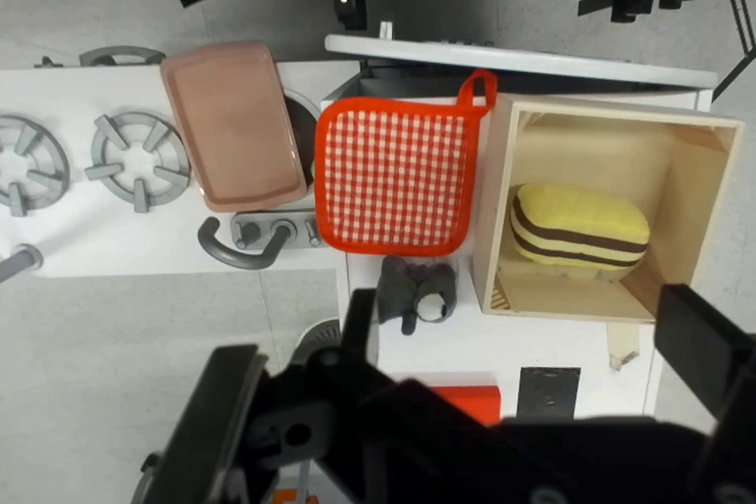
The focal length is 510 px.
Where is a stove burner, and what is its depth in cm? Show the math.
Location: (15, 138)
Edge pixels: (24, 118), (24, 215)
Apparent span = 215 − 118 = 97 px
Real span ≈ 13.7 cm
Distance from the camera = focal length × real span / apparent span = 510 × 13.7 / 97 = 72.0 cm
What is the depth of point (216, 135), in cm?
70.1
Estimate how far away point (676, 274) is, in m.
0.336
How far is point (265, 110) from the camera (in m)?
0.690
